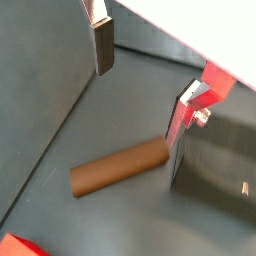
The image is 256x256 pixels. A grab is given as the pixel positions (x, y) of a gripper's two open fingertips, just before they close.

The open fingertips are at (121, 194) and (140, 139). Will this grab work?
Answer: Yes

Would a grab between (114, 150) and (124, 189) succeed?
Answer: Yes

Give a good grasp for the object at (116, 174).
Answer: [[117, 148], [126, 189]]

